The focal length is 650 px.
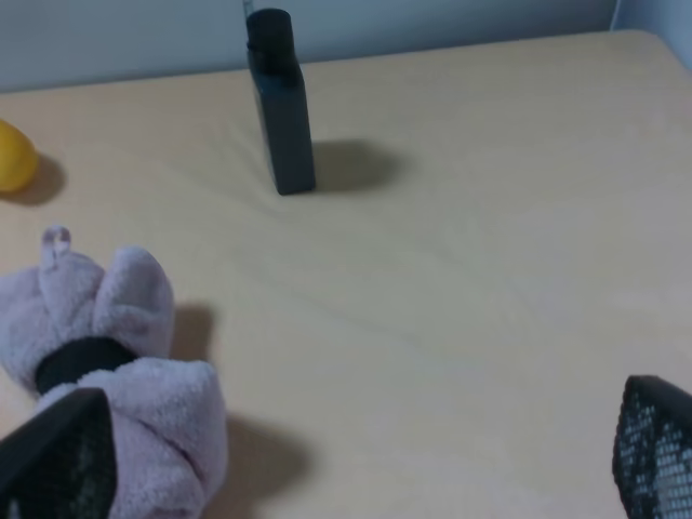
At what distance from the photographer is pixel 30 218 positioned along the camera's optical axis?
53.0cm

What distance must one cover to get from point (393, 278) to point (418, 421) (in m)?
0.113

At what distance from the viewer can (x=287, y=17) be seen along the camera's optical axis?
0.454 metres

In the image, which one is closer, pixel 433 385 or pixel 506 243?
pixel 433 385

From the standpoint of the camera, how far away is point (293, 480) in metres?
0.378

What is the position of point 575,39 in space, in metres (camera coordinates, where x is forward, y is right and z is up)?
(0.661, 0.233, 0.225)

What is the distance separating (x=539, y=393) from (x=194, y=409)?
211mm

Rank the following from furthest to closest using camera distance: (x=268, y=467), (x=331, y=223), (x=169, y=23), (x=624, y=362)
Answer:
1. (x=169, y=23)
2. (x=331, y=223)
3. (x=624, y=362)
4. (x=268, y=467)

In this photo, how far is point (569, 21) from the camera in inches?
26.98

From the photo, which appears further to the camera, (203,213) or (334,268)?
(203,213)

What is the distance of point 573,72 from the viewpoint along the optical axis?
624mm

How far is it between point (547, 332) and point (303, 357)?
0.535 ft

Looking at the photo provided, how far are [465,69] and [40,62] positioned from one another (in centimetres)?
41.5

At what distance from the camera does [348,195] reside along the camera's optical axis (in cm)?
53.1

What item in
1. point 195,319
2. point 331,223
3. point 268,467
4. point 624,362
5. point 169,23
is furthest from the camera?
point 169,23

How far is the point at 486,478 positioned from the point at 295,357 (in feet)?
0.461

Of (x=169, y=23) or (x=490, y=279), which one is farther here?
(x=169, y=23)

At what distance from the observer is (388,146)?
0.568 metres

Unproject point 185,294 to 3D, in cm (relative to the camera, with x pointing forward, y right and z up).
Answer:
(47.2, -11.4, -2.2)

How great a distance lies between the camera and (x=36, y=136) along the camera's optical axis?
23.66 inches

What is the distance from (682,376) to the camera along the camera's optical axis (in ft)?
1.340

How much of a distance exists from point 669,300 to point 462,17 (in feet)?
1.202

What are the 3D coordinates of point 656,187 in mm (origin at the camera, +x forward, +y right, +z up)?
(518, 246, 60)
